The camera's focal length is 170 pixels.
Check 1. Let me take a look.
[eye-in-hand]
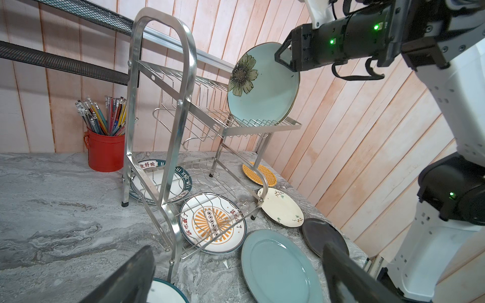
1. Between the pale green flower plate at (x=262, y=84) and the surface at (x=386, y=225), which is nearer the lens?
pale green flower plate at (x=262, y=84)
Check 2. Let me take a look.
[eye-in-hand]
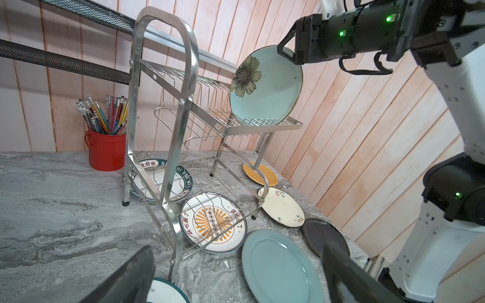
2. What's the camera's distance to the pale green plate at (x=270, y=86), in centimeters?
45.1
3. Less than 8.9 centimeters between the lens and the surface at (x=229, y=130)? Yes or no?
No.
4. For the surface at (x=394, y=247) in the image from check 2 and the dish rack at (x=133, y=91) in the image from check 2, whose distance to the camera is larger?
surface at (x=394, y=247) in the image from check 2
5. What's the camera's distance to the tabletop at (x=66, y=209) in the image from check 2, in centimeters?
37.9
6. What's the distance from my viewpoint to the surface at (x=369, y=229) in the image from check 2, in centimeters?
70.7
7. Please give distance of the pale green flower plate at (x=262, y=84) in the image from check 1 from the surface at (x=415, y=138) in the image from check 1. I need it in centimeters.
60.4
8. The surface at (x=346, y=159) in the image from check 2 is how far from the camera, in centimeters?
76.3
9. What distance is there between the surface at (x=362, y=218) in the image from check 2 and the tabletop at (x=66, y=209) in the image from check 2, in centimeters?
99.0
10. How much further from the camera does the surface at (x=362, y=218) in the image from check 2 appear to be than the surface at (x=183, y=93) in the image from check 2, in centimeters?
50.8
